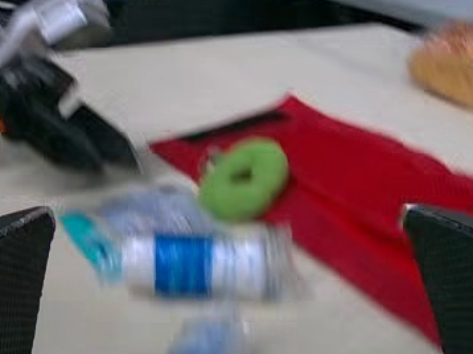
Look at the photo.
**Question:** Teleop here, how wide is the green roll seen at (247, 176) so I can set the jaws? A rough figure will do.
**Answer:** Maybe 7 centimetres.

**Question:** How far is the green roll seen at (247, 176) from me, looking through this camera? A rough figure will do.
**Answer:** Looks like 38 centimetres.

